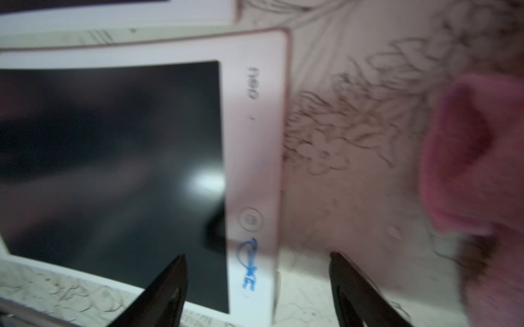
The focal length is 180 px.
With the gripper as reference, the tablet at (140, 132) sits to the left.
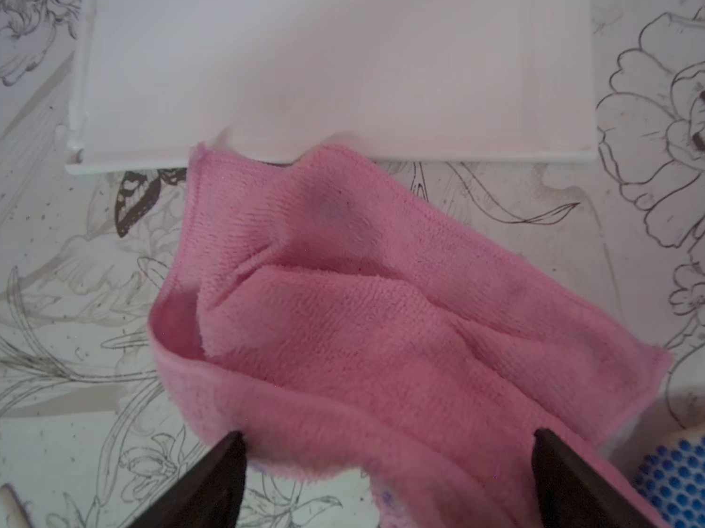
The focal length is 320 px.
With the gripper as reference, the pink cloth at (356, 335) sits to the left.
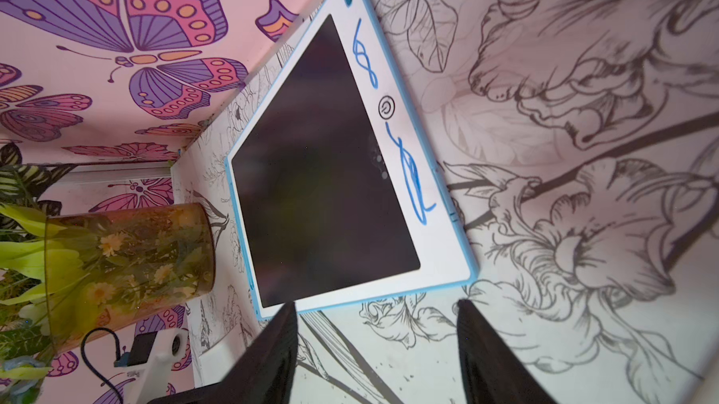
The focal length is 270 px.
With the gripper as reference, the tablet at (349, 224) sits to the left.
